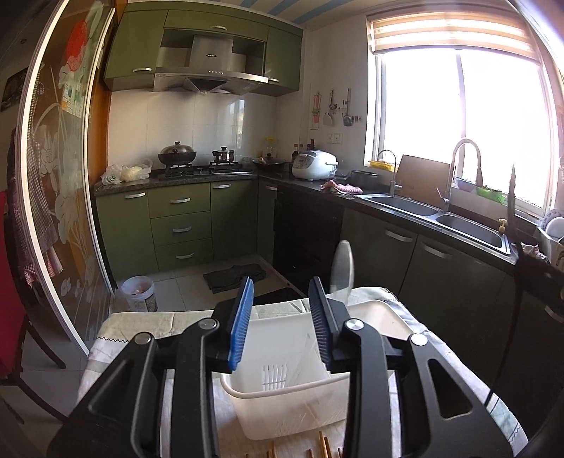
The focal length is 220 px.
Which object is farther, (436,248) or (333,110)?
(333,110)

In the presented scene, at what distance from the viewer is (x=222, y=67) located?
139.8 cm

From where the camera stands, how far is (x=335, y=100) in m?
1.55

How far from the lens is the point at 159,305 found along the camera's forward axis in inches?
50.12

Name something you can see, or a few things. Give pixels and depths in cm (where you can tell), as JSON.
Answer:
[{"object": "cloth-covered table", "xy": [141, 324], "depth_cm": 29.9}, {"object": "white plastic utensil caddy", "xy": [282, 398], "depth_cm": 10.0}, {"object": "double sink", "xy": [437, 215], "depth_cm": 84.0}, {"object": "dark mat", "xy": [234, 277], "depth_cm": 167.6}, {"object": "white bin", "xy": [139, 292]}, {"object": "translucent spoon", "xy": [342, 268]}]

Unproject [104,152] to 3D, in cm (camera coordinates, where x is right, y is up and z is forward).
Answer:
(-149.7, 67.3, 130.3)

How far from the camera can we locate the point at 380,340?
0.07 meters

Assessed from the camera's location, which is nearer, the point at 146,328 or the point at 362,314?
the point at 362,314

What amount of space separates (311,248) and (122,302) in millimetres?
1380

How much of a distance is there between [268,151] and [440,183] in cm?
158.4

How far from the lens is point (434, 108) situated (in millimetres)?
1002

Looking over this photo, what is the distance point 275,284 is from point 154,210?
3.405 ft

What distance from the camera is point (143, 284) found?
48.21 inches

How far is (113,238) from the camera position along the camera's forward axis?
120.5cm

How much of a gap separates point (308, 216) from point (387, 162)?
0.74 meters

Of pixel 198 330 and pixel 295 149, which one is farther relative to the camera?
pixel 295 149

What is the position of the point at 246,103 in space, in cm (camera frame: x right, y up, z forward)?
(-34.6, 130.1, 192.2)

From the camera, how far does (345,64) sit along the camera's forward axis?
1.36 meters
